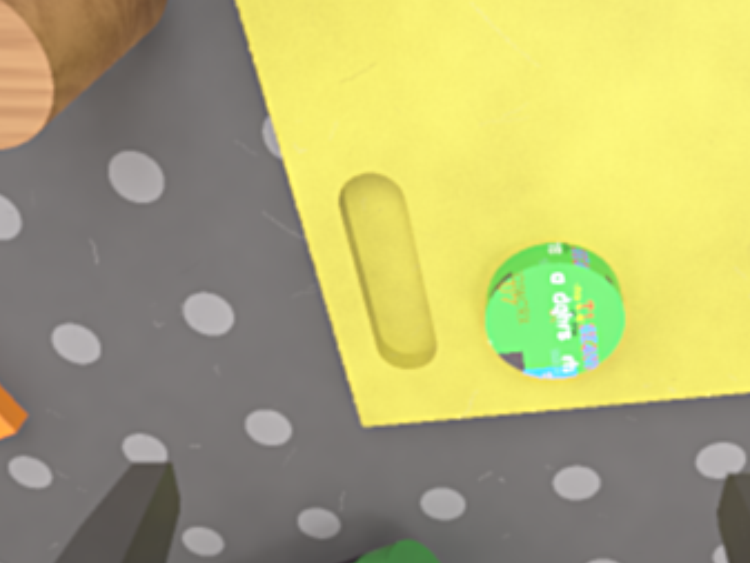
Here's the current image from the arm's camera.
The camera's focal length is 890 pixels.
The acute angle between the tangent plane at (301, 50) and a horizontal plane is 0 degrees.
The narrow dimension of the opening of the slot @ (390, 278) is 18 millimeters.
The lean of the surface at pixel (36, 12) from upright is 0 degrees.
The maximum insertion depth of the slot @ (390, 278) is 8 millimeters.
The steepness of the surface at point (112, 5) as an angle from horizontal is 90 degrees.
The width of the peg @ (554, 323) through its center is 38 millimeters.
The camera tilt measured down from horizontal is 57 degrees.
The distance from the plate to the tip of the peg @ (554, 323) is 11 millimeters.
